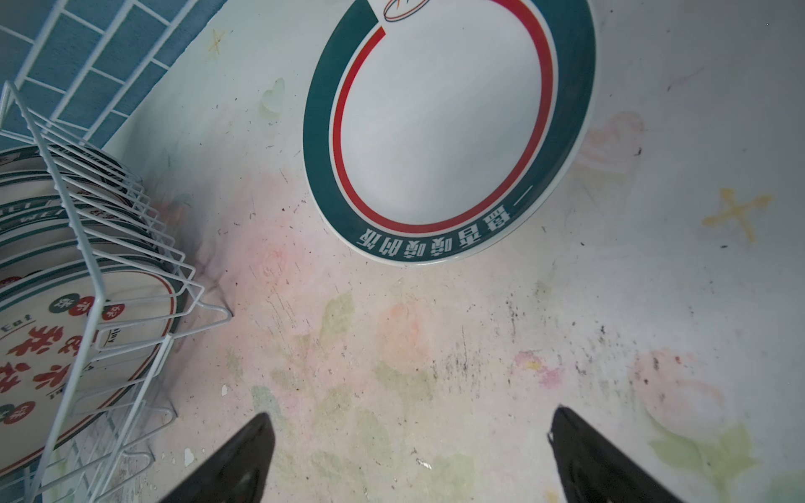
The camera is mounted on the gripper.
Which direction, right or left, would a camera pan that heads toward the orange cross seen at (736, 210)?
=> right
To bring the orange cross and the gripper together by moving only the gripper, which way should it go in the camera view: left or right?
=> right
